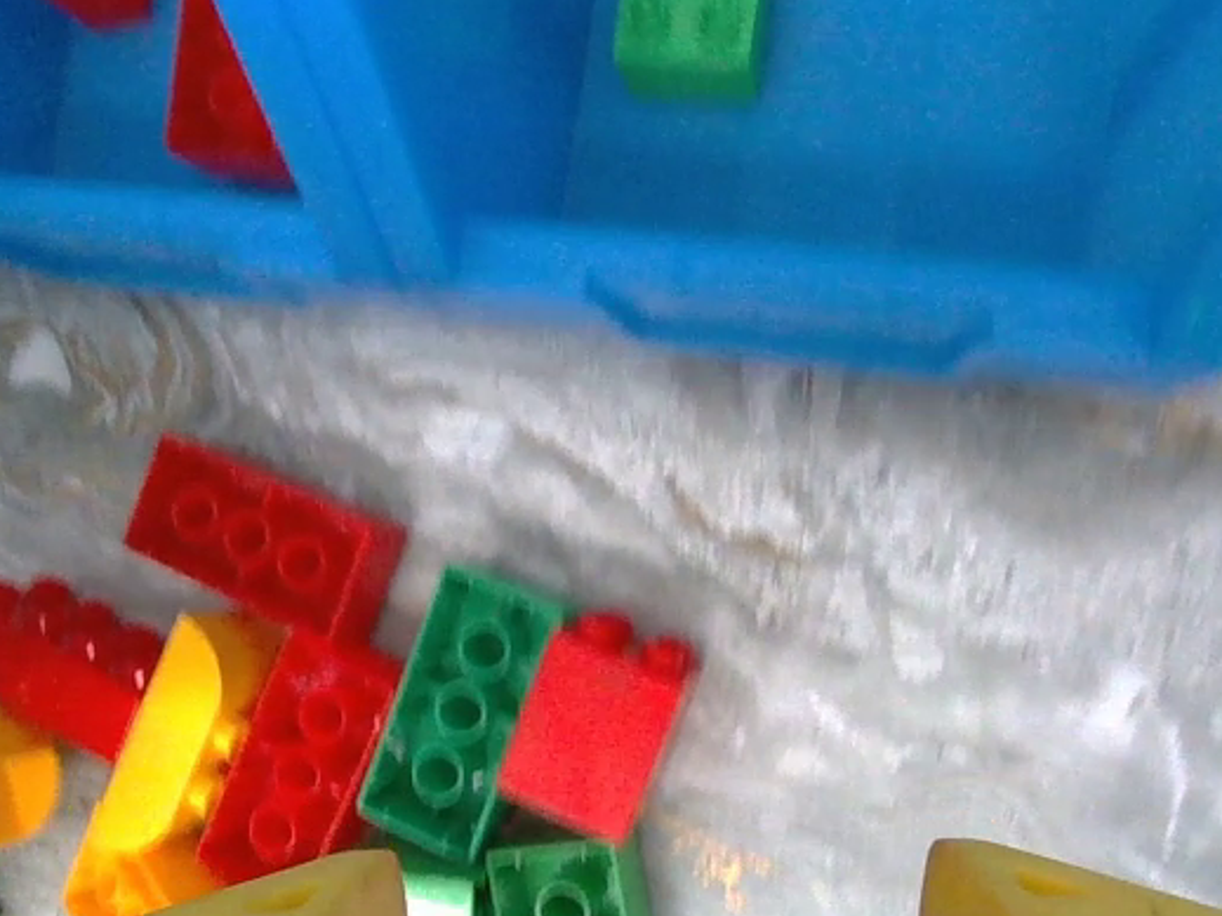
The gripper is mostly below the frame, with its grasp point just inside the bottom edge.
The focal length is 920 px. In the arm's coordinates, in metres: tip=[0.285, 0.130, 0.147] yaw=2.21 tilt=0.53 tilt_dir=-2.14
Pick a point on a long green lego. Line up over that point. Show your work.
Long green lego: pixel (429, 782)
Where the gripper would land: (773, 713)
Offset right in the picture ≈ -0.081 m
Offset up in the picture ≈ -0.015 m
Picture right, in the arm's axes = (cos(yaw), sin(yaw)) = (cos(2.21), sin(2.21)) = (-0.597, 0.803)
Picture up, in the arm's axes = (-sin(yaw), cos(yaw)) = (-0.803, -0.597)
Move = offset right * picture right + offset up * picture up = -0.081 * (-0.597, 0.803) + (-0.015) * (-0.803, -0.597) = (0.060, -0.056) m
Target = tip + move = (0.285, 0.130) + (0.060, -0.056) = (0.345, 0.074) m
Length of the move = sqrt(0.060^2 + (-0.056)^2) = 0.082 m
Already lined up (within 0.02 m)? 0.082 >= 0.02, so no
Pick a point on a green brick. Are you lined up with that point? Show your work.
Green brick: pixel (691, 34)
Where the gripper would land: (773, 713)
Offset right in the picture ≈ -0.012 m
Offset up in the picture ≈ 0.155 m
Picture right, in the arm's axes = (cos(yaw), sin(yaw)) = (cos(2.21), sin(2.21)) = (-0.597, 0.803)
Picture up, in the arm's axes = (-sin(yaw), cos(yaw)) = (-0.803, -0.597)
Move = offset right * picture right + offset up * picture up = -0.012 * (-0.597, 0.803) + 0.155 * (-0.803, -0.597) = (-0.117, -0.102) m
Target = tip + move = (0.285, 0.130) + (-0.117, -0.102) = (0.168, 0.028) m
Length of the move = sqrt((-0.117)^2 + (-0.102)^2) = 0.155 m
Lined up (within 0.02 m)? 0.155 >= 0.02, so no
